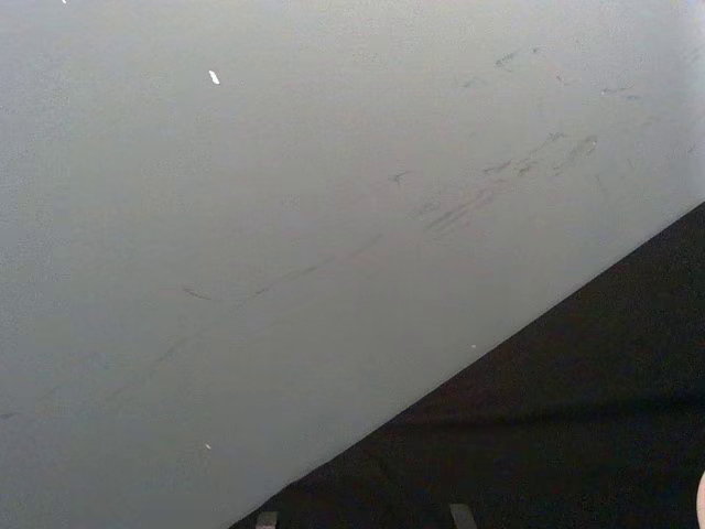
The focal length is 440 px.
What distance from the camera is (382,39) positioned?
1.306ft

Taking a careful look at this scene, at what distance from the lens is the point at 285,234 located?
38.8cm

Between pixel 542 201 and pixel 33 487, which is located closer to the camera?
pixel 33 487

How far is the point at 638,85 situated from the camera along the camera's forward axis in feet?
1.652

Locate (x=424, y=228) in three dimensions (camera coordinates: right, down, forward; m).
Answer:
(0.070, -0.029, 0.433)

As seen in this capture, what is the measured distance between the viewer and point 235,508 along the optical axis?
1.327 ft

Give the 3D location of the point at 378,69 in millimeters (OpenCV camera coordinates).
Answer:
(22, -173, 399)

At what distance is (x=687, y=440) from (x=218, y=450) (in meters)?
0.369

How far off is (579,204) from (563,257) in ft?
0.210

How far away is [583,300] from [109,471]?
505 mm

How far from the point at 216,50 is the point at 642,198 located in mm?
512

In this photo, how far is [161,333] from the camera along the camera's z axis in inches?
14.32

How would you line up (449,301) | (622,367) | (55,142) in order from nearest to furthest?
1. (55,142)
2. (622,367)
3. (449,301)

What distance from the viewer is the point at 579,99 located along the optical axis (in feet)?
1.573

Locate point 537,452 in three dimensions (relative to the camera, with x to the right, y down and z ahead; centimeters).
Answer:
(13.9, 14.8, 32.8)

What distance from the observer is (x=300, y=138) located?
38.3 centimetres

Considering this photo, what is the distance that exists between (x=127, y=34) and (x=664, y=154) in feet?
1.957

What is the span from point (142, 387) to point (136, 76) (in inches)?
9.96

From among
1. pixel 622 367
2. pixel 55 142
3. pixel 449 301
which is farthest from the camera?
pixel 449 301

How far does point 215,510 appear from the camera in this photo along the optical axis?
400 mm

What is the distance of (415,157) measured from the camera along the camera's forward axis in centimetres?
42.2

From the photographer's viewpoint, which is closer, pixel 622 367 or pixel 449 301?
pixel 622 367
